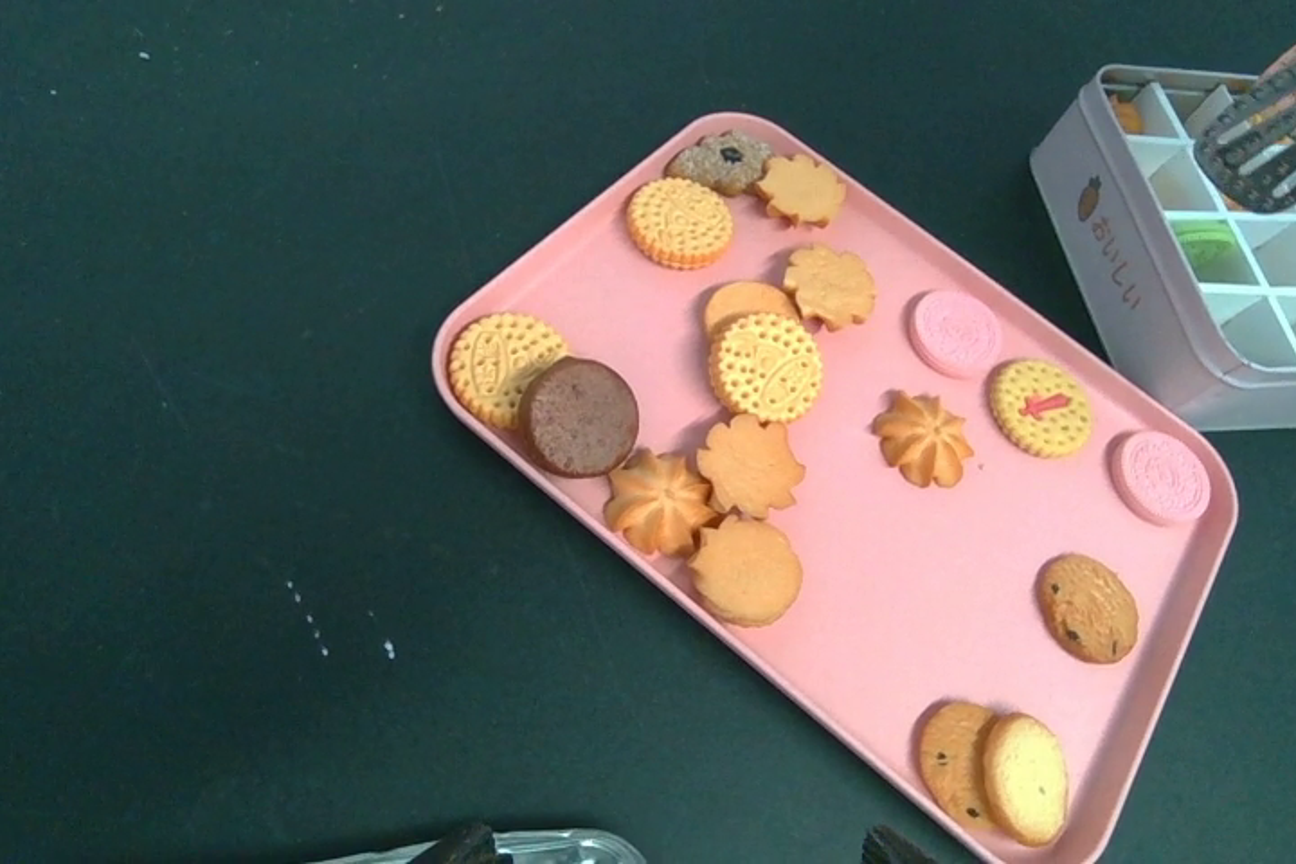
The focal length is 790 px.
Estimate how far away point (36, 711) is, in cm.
23.5
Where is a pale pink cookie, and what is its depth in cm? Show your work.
Location: (1158, 468)
Edges: (1122, 441), (1197, 516)
Span in pixels = √((1197 - 1122)² + (516 - 441)²) = 106 px
True span ≈ 4.4 cm
Depth = focal length · true span / span in pixels = 790 · 4.4 / 106 = 32.8 cm
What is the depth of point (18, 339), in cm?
28.1
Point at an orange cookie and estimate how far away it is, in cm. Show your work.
Location: (744, 459)
Edges: (729, 423), (768, 508)
Span in pixels = √((768 - 729)² + (508 - 423)²) = 94 px
True span ≈ 3.7 cm
Depth = focal length · true span / span in pixels = 790 · 3.7 / 94 = 31.1 cm
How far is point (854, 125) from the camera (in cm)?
41.6
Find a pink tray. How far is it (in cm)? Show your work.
Location: (909, 630)
Edges: (575, 216), (1160, 706)
Span in pixels = √((1160 - 575)² + (706 - 216)²) = 763 px
True span ≈ 30.6 cm
Depth = focal length · true span / span in pixels = 790 · 30.6 / 763 = 31.7 cm
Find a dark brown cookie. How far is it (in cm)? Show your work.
Location: (580, 418)
Edges: (519, 416), (638, 416)
Span in pixels = 638 - 519 = 119 px
True span ≈ 4.3 cm
Depth = focal length · true span / span in pixels = 790 · 4.3 / 119 = 28.5 cm
